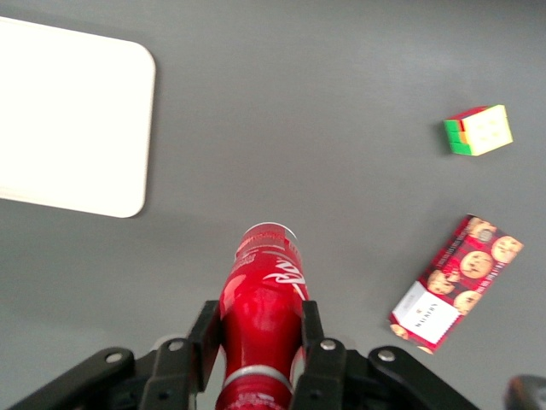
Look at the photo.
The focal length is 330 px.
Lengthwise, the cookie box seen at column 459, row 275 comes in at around 235 mm.
